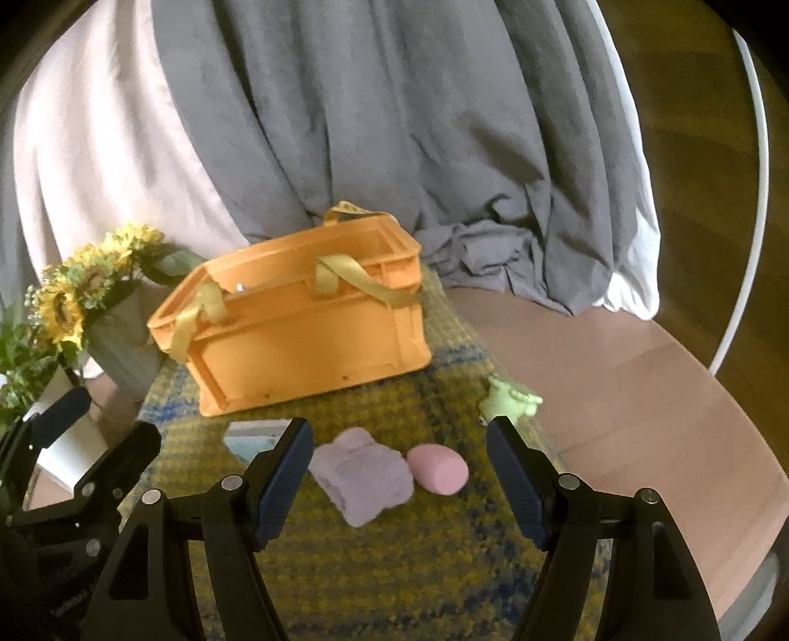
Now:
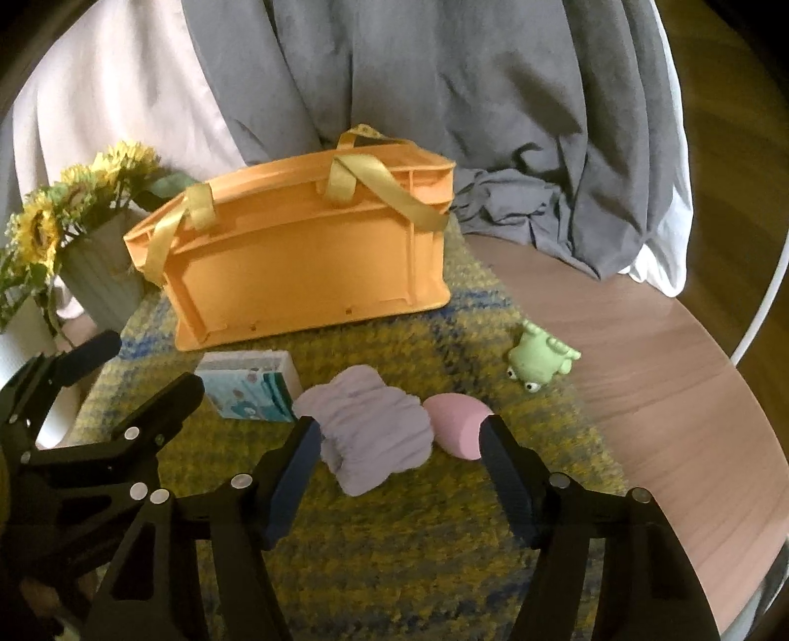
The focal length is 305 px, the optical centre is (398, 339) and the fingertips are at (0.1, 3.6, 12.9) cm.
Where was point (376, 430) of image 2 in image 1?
[370, 477]
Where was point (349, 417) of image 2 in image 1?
[349, 469]
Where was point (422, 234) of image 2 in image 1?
[400, 309]
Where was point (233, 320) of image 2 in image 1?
[248, 390]
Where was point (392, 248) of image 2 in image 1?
[375, 325]
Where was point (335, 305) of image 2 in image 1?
[333, 374]
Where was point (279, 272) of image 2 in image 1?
[284, 351]
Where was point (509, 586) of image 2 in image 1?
[482, 591]
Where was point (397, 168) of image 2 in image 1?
[370, 261]
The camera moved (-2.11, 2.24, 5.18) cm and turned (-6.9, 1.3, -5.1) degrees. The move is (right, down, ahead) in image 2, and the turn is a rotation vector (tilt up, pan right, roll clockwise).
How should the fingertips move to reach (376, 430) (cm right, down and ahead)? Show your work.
Same point in image 1: (370, 477)
Lens distortion: too large to triangulate
Depth ≈ 14.5 cm
Right of the camera ≈ -1.1 cm
Down from the camera ≈ 4.5 cm
From the fingertips = (right, down, depth) − fingertips = (-1.1, 4.5, 14.5) − (0.1, 3.6, 12.9) = (-1.2, 0.9, 1.6) cm
Between the fingers? maybe
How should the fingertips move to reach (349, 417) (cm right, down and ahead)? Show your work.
Same point in image 1: (349, 469)
Lens distortion: too large to triangulate
Depth ≈ 14.5 cm
Right of the camera ≈ -2.4 cm
Down from the camera ≈ 3.9 cm
From the fingertips = (right, down, depth) − fingertips = (-2.4, 3.9, 14.5) − (0.1, 3.6, 12.9) = (-2.5, 0.3, 1.6) cm
Between the fingers? maybe
